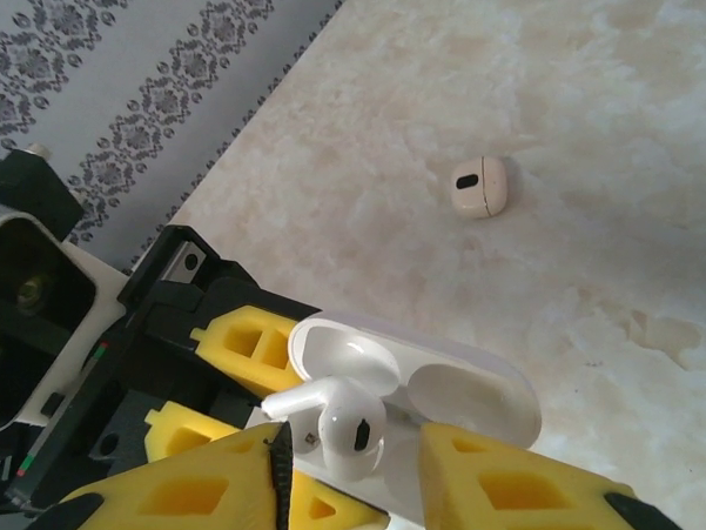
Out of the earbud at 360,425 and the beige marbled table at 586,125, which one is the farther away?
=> The beige marbled table is more distant.
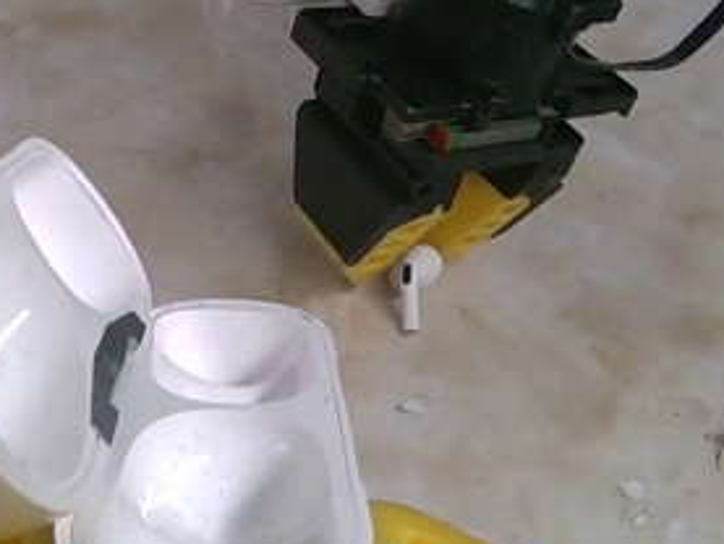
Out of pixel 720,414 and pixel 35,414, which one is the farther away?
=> Pixel 720,414 is more distant.
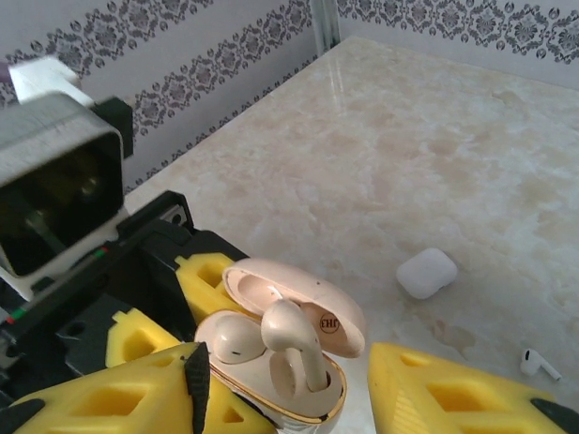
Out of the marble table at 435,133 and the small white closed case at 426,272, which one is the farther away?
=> The marble table is more distant.
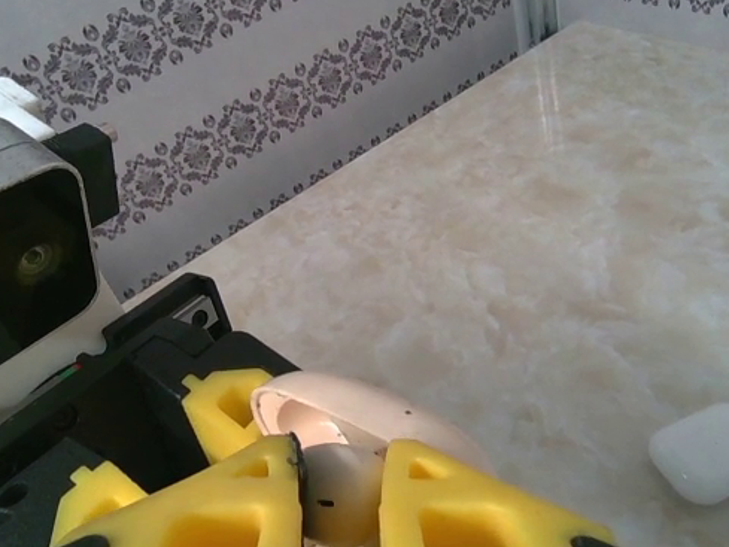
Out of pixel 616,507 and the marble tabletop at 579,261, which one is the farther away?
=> The marble tabletop at 579,261 is more distant.
